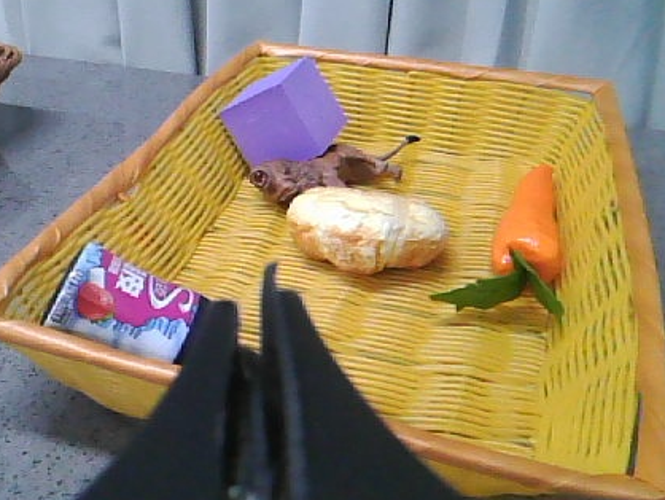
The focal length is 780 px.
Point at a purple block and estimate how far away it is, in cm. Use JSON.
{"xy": [282, 113], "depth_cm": 54.1}
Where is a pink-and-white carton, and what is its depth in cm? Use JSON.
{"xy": [128, 301], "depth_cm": 35.6}
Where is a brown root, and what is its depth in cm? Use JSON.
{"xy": [318, 172], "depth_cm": 53.5}
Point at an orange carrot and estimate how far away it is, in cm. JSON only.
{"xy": [528, 226], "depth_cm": 45.9}
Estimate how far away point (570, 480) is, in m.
0.275
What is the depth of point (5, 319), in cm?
33.5
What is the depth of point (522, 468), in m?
0.279
